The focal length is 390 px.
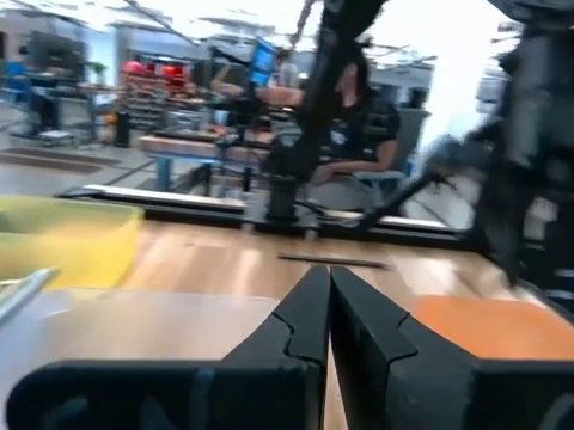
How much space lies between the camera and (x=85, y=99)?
4977 millimetres

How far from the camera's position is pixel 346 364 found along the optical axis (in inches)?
3.22

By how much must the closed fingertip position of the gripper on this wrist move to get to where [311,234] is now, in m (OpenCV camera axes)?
(0.028, 0.013, 0.543)

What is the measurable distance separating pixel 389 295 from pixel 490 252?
0.299 metres

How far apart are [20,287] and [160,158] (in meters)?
1.401

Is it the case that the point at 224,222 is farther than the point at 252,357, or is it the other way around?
the point at 224,222

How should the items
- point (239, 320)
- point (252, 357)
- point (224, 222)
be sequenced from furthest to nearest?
point (224, 222) > point (239, 320) > point (252, 357)

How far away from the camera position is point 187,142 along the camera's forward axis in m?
1.673

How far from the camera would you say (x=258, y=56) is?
3013mm

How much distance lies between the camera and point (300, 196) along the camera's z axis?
67.5 cm

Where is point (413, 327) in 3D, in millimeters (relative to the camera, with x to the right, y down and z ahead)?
(22, 20, 68)

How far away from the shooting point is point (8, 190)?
10.765 feet

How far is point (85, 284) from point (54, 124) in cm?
555.4

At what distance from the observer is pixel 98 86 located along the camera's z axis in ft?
16.230

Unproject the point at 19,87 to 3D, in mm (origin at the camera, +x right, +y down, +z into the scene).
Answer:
(-3330, -1589, 4905)

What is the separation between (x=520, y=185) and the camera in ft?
0.983

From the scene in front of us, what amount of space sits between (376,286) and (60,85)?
558.1 centimetres

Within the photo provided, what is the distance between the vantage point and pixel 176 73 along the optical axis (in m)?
4.940

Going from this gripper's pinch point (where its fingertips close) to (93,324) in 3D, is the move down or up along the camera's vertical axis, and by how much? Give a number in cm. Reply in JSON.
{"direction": "down", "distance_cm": 6.7}

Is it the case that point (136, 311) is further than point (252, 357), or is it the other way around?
point (136, 311)

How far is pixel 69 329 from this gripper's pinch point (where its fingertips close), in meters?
0.273

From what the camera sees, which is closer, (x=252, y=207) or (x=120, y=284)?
(x=120, y=284)

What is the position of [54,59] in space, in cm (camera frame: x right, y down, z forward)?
(-286.3, -192.4, 484.0)

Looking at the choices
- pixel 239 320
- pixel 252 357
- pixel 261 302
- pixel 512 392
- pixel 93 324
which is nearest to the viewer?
pixel 512 392

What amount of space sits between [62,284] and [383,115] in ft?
1.698

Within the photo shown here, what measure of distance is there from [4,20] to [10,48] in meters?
0.303

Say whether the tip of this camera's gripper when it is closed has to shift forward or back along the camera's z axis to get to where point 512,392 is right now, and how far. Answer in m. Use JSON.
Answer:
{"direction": "back", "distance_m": 0.075}
